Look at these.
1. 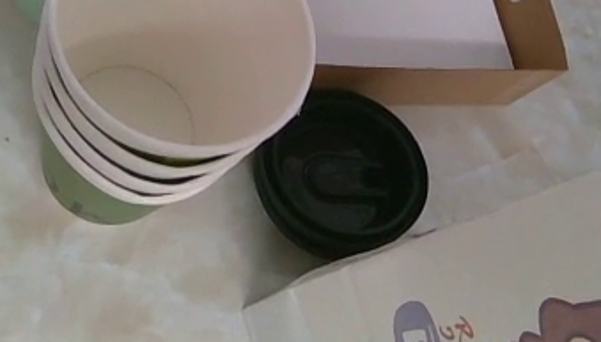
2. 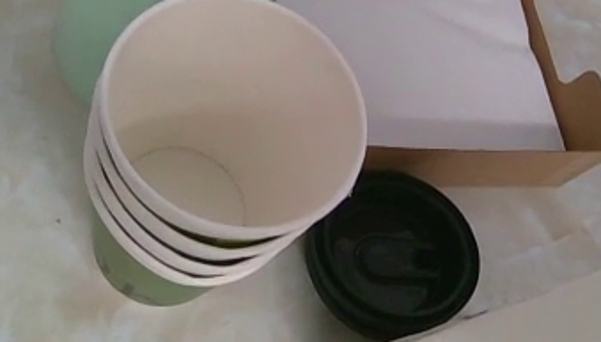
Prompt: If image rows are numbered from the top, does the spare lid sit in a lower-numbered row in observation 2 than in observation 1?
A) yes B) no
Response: B

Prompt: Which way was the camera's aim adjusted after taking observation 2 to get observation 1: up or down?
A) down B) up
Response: A

